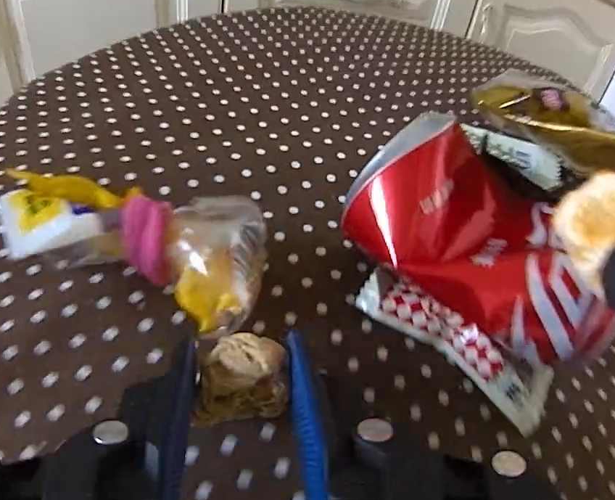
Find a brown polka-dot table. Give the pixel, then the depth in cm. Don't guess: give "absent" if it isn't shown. (161, 97), 22.3 cm
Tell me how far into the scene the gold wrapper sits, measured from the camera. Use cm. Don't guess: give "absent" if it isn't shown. 19.6
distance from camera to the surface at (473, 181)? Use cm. 15.3
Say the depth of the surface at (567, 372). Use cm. 15.7
